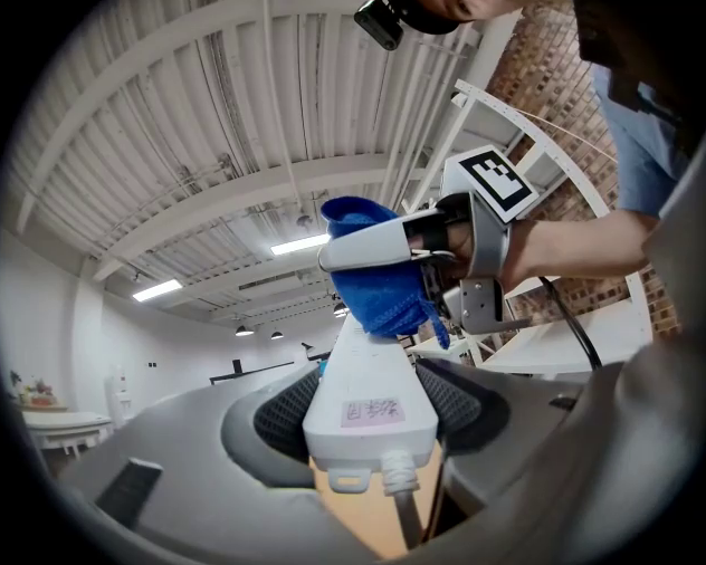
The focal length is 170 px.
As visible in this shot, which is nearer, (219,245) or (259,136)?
(259,136)

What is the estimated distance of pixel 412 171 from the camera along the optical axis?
1.68 m

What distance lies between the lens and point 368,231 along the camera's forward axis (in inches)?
4.68

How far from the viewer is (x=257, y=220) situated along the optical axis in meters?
2.05

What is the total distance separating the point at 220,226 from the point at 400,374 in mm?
2665

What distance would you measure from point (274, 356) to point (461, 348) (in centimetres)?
423.7

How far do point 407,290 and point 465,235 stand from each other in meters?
0.06

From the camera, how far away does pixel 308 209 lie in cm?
215.2

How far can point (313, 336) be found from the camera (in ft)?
13.56

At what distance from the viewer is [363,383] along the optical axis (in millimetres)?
80

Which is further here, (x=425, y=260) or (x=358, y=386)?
(x=425, y=260)

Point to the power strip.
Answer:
[370, 377]

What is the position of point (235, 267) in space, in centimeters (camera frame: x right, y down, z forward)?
(-213.6, -26.5, 271.7)

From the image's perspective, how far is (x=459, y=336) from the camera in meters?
1.29

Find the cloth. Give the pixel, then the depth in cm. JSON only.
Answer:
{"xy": [380, 293], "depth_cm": 12.8}

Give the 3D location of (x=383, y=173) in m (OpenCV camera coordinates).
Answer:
(0.328, -1.195, 1.630)

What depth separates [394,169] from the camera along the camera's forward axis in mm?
1675

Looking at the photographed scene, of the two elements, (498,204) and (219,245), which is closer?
(498,204)

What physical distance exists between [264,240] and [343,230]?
2.76 m
